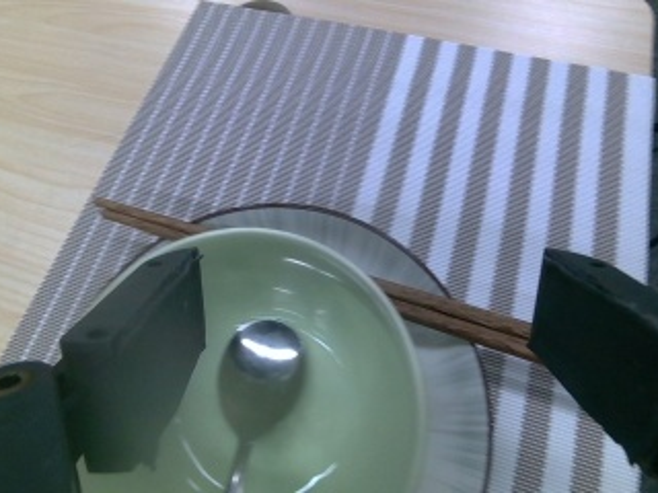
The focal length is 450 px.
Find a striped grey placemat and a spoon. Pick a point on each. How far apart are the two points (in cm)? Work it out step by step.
Striped grey placemat: pixel (471, 146), depth ≈ 25.4 cm
Spoon: pixel (260, 364), depth ≈ 18.7 cm
Difference in the image plane ≈ 15.3 cm
Depth difference = 25.4 - 18.7 = 6.7 cm
Straight-line distance = √(difference in the image plane² + depth difference²) = √(15.3² + 6.7²) = 16.7 cm
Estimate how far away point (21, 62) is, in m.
0.307
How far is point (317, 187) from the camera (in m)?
0.252
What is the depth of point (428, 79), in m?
0.275
